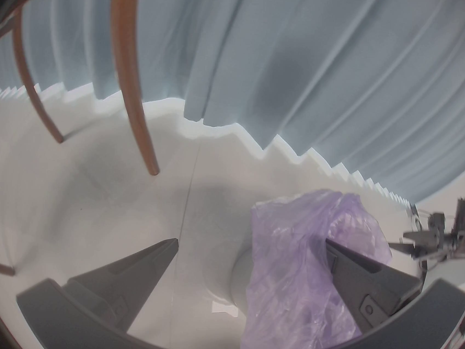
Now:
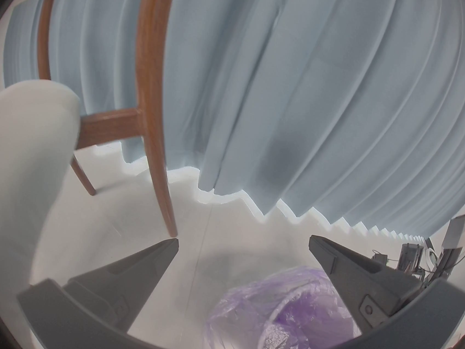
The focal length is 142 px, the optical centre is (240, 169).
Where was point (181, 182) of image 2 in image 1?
[163, 117]
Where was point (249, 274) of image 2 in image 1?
[249, 216]
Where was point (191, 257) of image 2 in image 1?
[178, 198]
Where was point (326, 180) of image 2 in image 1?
[333, 111]
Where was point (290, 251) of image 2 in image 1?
[292, 191]
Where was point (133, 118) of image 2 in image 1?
moved
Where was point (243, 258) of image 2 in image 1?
[241, 197]
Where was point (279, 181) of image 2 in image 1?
[282, 104]
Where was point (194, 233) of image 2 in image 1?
[180, 170]
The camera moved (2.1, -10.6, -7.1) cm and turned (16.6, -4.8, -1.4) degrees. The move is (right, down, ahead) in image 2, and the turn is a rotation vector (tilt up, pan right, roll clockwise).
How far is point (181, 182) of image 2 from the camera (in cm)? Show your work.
Same point in image 1: (163, 117)
Lens distortion: too large to triangulate
Depth by eye ~ 55.2 cm
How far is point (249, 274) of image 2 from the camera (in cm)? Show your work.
Same point in image 1: (249, 216)
Lens distortion: too large to triangulate
Depth by eye ~ 38.7 cm
